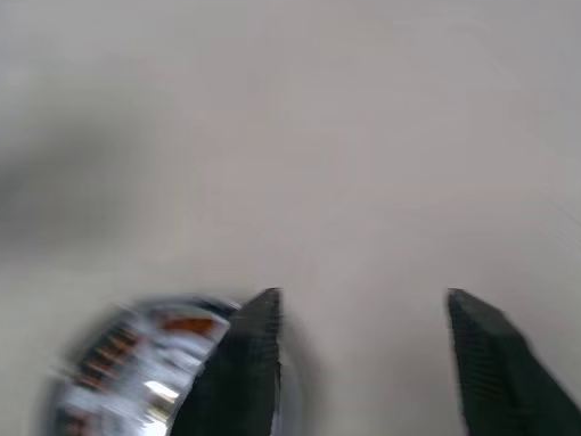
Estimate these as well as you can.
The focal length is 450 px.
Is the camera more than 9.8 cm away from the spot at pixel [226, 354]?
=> Nope.
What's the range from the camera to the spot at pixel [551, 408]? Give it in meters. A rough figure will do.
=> 0.06 m.
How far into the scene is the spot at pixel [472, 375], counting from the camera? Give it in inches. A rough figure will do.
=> 3 in.
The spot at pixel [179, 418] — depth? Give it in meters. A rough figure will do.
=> 0.07 m.
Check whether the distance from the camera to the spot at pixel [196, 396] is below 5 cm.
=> Nope.
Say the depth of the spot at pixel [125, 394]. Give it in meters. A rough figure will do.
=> 0.16 m.
